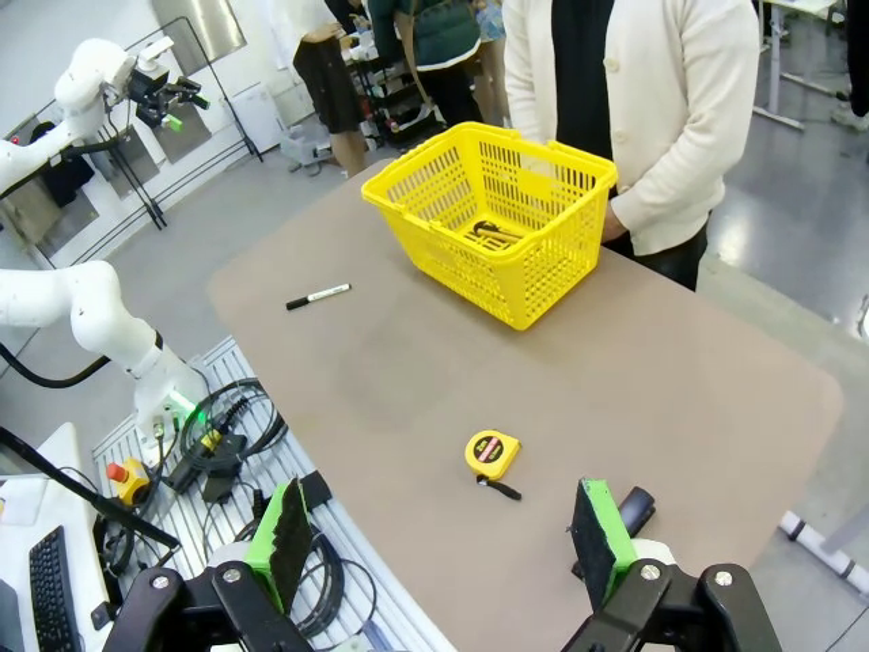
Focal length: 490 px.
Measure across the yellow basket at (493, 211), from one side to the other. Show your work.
Actual size ≈ 27.4 cm
Opposite edges: (444, 283), (530, 143)
Size in pixels = √((530 - 444)² + (283 - 143)²) = 164 px
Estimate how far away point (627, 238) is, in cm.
87.2
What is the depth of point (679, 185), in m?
0.66
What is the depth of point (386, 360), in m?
0.78
